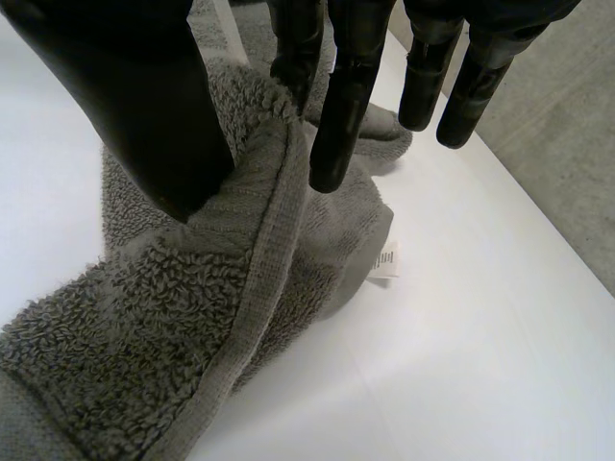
The spot at pixel (528,64) is at a depth of 62.9 centimetres.
The camera is separated from the spot at pixel (488,408) by 31.4 centimetres.
The spot at pixel (582,250) sits 58.7 centimetres from the camera.
The camera depth at the spot at pixel (564,39) is 59.0 centimetres.
The photo places the spot at pixel (519,203) at a depth of 59.6 centimetres.
The range from the camera to the spot at pixel (492,234) is 48.9 centimetres.
The z-distance from the camera to the spot at pixel (532,103) is 62.8 centimetres.
In the real scene, the spot at pixel (528,64) and the spot at pixel (519,203) are separated by 24.0 centimetres, point to point.
